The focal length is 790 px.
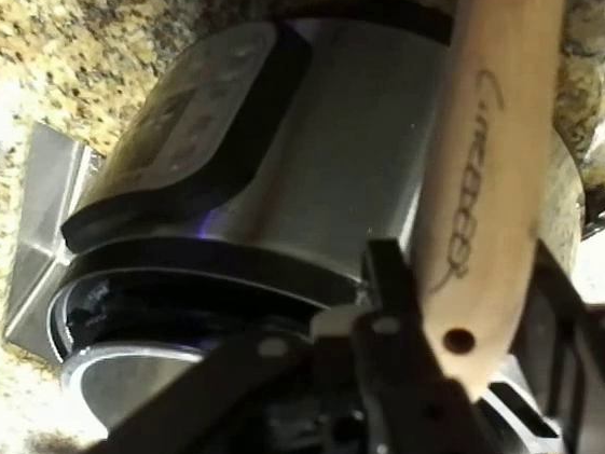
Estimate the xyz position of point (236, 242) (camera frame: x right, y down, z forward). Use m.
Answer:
(-0.024, 0.006, 0.292)

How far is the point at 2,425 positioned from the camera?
1275 mm

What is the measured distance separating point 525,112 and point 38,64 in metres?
0.453

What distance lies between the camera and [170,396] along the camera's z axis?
10.9cm

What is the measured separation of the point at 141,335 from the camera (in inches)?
11.96

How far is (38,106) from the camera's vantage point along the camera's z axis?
573mm

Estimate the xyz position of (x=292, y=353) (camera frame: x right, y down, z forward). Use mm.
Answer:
(-1, 20, 123)

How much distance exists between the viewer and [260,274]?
28.0 centimetres

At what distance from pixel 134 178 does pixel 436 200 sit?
0.630 feet

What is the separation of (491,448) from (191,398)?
4.1 cm

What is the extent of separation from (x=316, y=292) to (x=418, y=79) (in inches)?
4.77

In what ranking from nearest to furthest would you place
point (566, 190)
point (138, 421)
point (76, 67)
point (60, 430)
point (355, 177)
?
point (138, 421), point (355, 177), point (566, 190), point (76, 67), point (60, 430)

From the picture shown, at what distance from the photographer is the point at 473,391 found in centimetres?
15.6

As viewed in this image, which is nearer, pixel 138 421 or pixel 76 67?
pixel 138 421

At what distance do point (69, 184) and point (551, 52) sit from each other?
0.552 metres

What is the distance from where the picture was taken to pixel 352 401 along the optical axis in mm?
118

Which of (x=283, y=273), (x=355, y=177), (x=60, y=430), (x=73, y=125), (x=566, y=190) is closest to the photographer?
(x=283, y=273)

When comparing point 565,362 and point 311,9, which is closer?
point 565,362

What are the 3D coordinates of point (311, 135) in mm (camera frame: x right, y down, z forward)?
(4, -37, 321)

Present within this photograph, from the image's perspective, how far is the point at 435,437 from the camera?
9.3 cm

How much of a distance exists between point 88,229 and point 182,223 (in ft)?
0.171

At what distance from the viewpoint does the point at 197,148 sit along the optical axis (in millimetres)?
312

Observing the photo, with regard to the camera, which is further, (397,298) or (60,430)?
(60,430)
